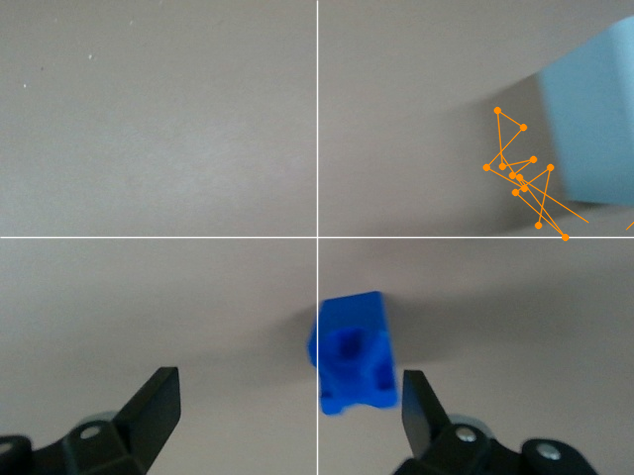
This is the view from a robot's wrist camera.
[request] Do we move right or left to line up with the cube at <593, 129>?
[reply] Right
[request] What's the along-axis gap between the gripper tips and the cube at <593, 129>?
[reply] About 2.8 inches
